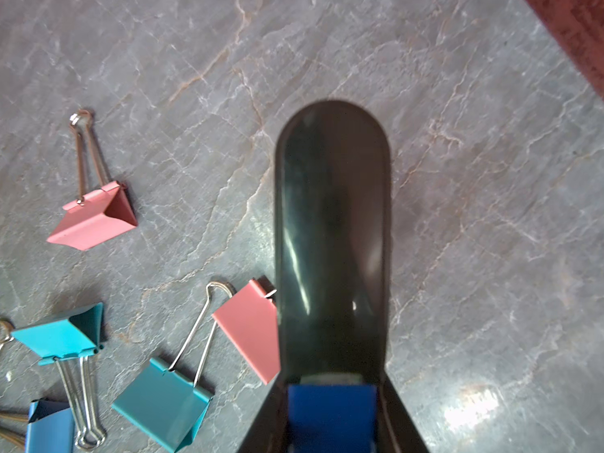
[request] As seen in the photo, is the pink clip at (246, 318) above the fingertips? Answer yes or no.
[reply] Yes.
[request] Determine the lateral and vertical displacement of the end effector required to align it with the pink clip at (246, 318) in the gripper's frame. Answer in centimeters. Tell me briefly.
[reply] It's 5.2 cm left and 3.3 cm down.
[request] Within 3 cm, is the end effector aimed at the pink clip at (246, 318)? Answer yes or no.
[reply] no
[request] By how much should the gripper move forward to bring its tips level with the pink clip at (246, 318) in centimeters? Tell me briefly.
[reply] Still 6.6 cm.
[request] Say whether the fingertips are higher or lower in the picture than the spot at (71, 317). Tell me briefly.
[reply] The fingertips are lower in the picture.
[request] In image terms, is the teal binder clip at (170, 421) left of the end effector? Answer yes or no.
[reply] yes
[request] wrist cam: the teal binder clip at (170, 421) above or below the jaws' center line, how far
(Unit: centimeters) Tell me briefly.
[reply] It's 9.1 cm down.
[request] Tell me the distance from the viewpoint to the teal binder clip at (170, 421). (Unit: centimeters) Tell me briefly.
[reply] The depth is 17.4 cm.
